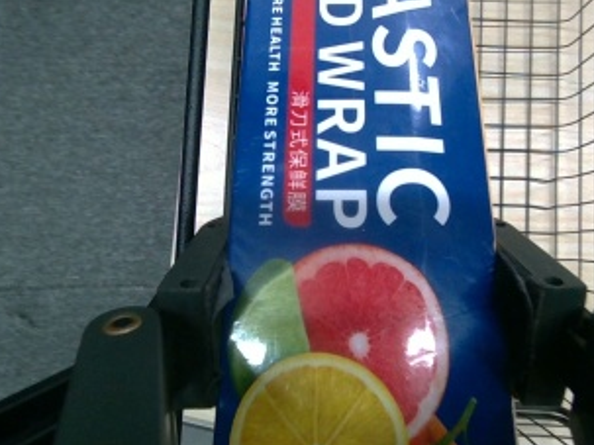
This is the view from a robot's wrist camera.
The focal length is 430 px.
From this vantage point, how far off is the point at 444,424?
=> The point at 444,424 sits 2.9 inches from the camera.
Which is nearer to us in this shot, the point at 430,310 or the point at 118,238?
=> Between the point at 430,310 and the point at 118,238, the one that comes first in depth is the point at 430,310.
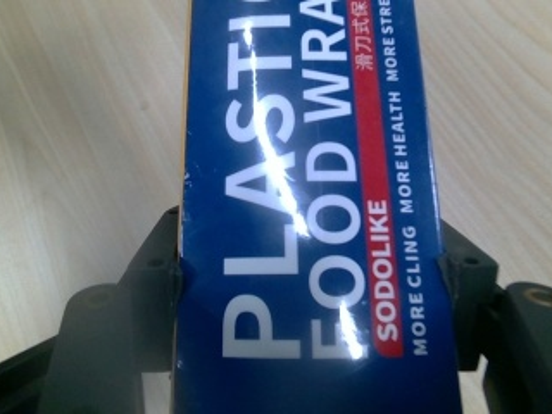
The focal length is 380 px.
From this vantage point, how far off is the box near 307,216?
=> The box near 307,216 sits 2.6 inches from the camera.
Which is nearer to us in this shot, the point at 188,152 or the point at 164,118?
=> Between the point at 188,152 and the point at 164,118, the one that comes first in depth is the point at 188,152.
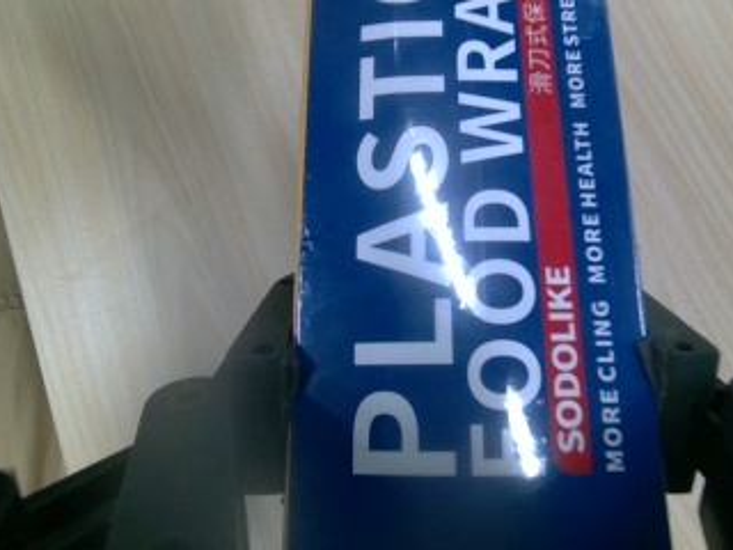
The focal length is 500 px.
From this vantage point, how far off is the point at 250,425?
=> The point at 250,425 sits 2.6 inches from the camera.
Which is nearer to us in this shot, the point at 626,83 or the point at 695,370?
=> Between the point at 626,83 and the point at 695,370, the one that comes first in depth is the point at 695,370.
